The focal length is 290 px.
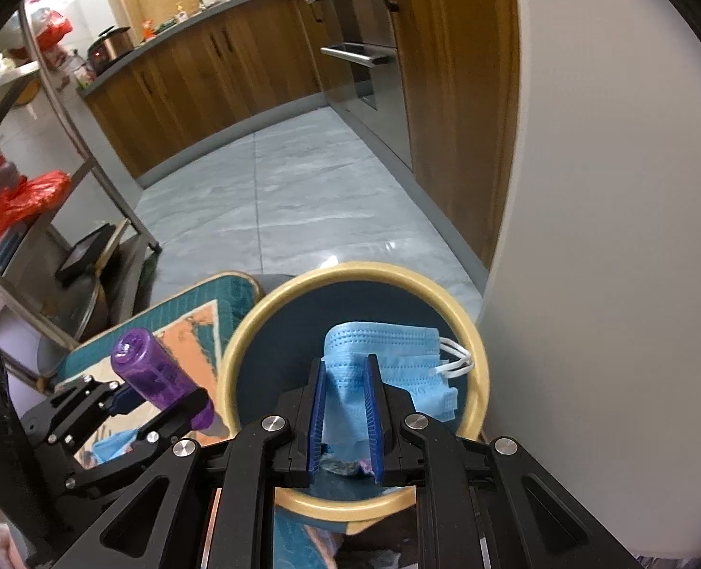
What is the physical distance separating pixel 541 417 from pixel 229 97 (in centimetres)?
167.3

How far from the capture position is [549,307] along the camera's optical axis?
0.175 m

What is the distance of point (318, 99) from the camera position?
1.362 m

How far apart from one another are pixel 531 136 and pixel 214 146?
166.1 centimetres

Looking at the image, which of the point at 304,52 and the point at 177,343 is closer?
the point at 177,343

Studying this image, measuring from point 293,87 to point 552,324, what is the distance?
1588 millimetres

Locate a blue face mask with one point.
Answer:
(384, 357)

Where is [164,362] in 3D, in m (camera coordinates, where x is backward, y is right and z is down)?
(-0.131, -0.100, 0.041)

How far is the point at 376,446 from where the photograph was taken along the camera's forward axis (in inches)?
2.85

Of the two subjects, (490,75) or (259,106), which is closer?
(490,75)

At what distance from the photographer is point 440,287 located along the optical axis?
0.279 metres

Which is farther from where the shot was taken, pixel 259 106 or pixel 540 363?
pixel 259 106

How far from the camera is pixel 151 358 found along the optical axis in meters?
0.122

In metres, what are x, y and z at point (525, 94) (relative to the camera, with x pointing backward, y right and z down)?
(-0.119, 0.100, -0.109)

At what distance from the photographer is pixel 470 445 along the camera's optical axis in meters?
0.072

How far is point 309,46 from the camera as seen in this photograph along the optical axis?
1103 millimetres

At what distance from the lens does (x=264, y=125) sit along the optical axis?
4.532ft

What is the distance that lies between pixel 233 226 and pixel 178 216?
0.381 metres
